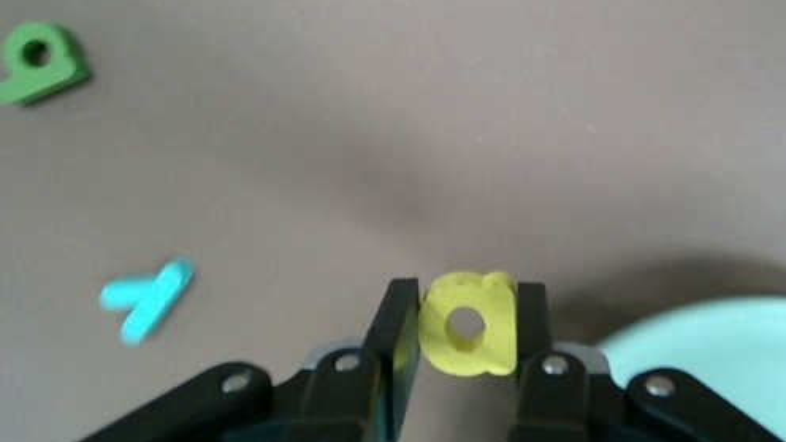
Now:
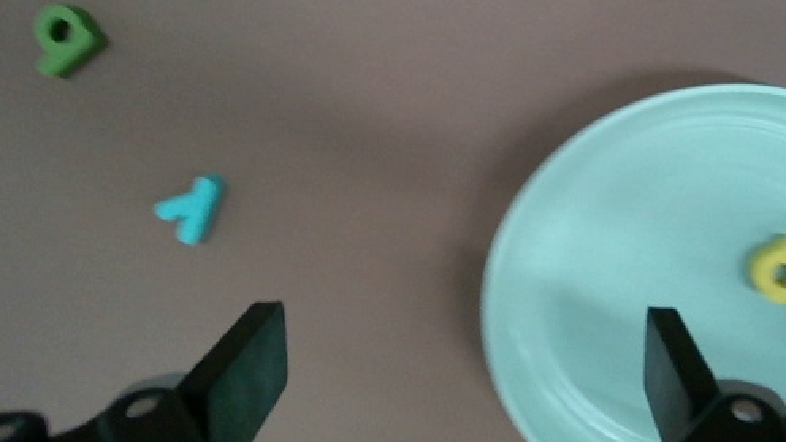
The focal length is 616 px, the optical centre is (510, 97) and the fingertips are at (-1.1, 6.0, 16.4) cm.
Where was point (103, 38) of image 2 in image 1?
[86, 71]
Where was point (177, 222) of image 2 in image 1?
[120, 313]
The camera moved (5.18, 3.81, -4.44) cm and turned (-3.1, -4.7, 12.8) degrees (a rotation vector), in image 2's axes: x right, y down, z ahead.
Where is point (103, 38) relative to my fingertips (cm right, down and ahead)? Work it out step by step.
Same point in image 1: (86, 71)
Lens distortion: small
Without the rotation = (86, 71) rotated by (3.1, 4.7, -12.8) degrees = (157, 124)
Disparity in y = 124 − 38 = 86 px
Pixels from centre = 124 − 97 = 27 px
Depth = (focal length × move down − pixels from centre × move ahead) ÷ disparity = (616 × 3.81 − 27 × (-4.44)) ÷ 86 = (2346.96 − (-119.88)) ÷ 86 = 2466.84 ÷ 86 = 28.7 cm
Right of the camera ≈ -19.2 cm
Down from the camera ≈ -2.8 cm
Offset = (right, down, depth) − fingertips = (-19.2, -2.8, 28.7) − (-1.1, 6.0, 16.4) = (-18.1, -8.8, 12.3) cm
Is that point where the fingertips would close? no
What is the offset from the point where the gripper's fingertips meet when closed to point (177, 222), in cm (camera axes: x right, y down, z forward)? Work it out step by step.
Same point in image 1: (120, 313)
Lens distortion: small
Without the rotation = (120, 313) rotated by (3.1, 4.7, -12.8) degrees = (243, 338)
Disparity in y = 338 − 222 = 116 px
Pixels from centre = 338 − 97 = 241 px
Depth = (focal length × move down − pixels from centre × move ahead) ÷ disparity = (616 × 3.81 − 241 × (-4.44)) ÷ 116 = (2346.96 − (-1070.04)) ÷ 116 = 3417 ÷ 116 = 29.5 cm
Right of the camera ≈ -16.2 cm
Down from the camera ≈ 6.1 cm
Offset = (right, down, depth) − fingertips = (-16.2, 6.1, 29.5) − (-1.1, 6.0, 16.4) = (-15.1, 0.1, 13.1) cm
Is that point where the fingertips would close? no
